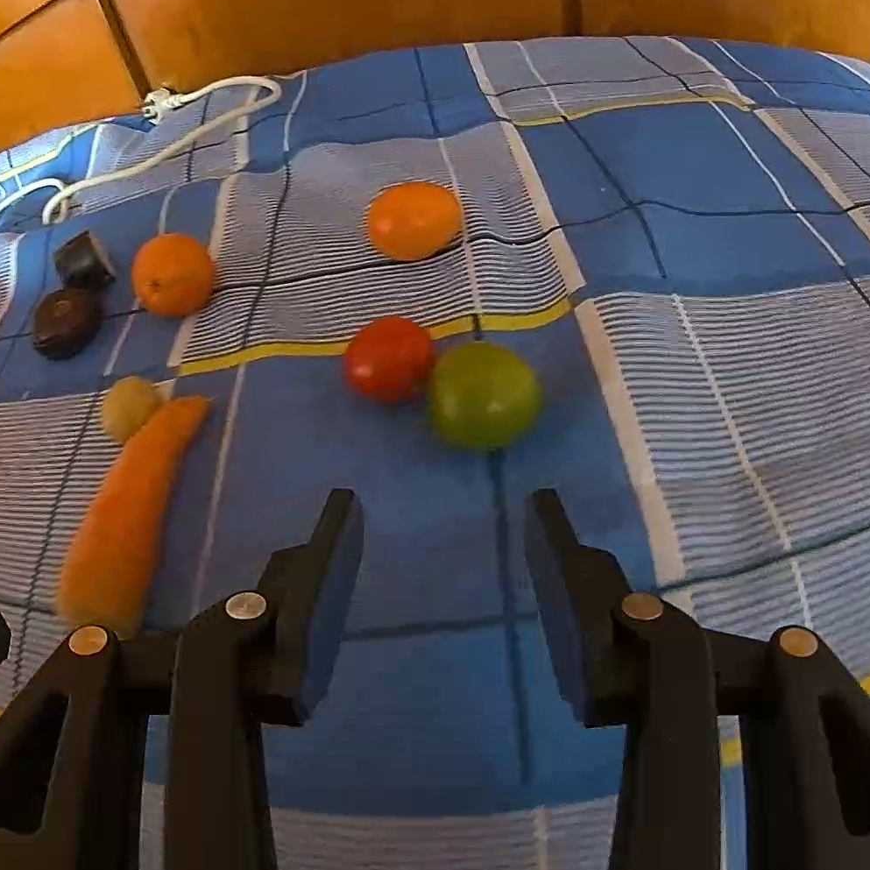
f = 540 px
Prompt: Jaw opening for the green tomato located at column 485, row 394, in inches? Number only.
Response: 1.3

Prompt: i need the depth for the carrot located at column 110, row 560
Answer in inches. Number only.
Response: 5.1

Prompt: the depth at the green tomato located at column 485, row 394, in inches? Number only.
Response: 5.9

